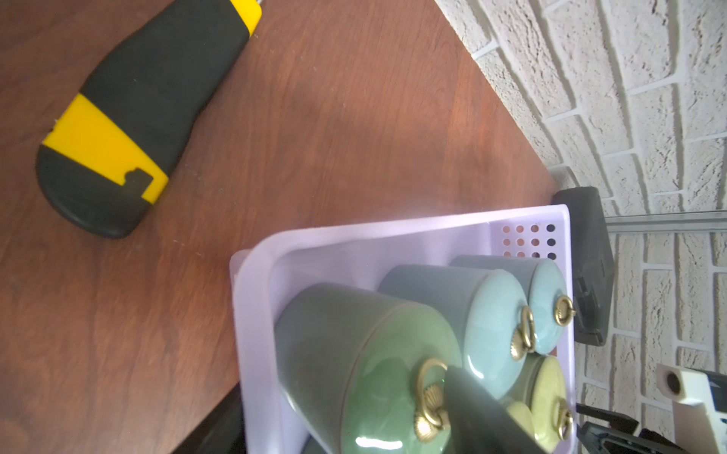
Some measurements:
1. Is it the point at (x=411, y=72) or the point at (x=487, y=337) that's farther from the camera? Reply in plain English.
the point at (x=411, y=72)
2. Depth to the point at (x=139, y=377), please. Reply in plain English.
It's roughly 12.4 centimeters from the lens.
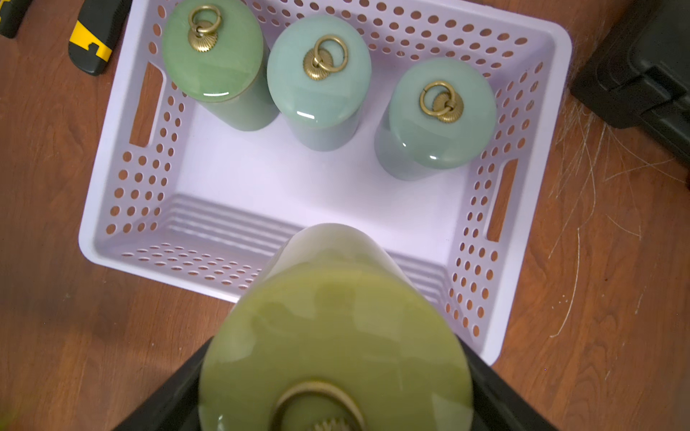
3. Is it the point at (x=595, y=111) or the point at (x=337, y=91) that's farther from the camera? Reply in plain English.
the point at (x=595, y=111)
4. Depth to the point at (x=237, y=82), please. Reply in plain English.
It's roughly 18.3 centimeters from the lens.
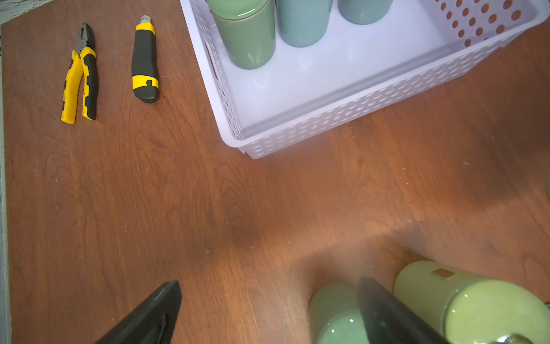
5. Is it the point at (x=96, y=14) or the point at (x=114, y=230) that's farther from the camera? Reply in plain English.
the point at (x=96, y=14)
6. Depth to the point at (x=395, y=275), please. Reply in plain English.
It's roughly 23.1 centimeters from the lens.
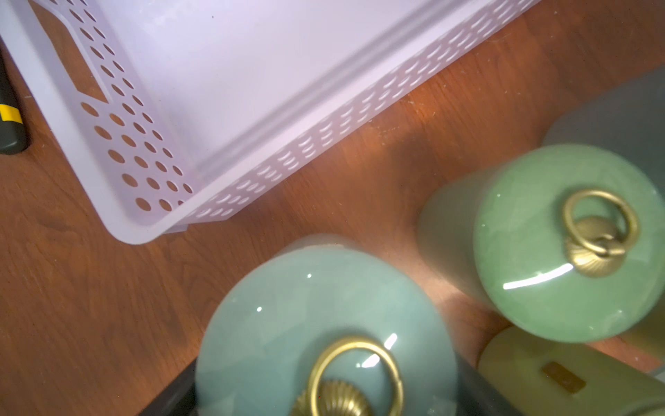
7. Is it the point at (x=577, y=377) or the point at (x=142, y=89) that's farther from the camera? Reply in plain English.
the point at (x=142, y=89)
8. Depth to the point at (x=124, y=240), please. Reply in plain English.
It's roughly 11.4 centimeters from the lens.
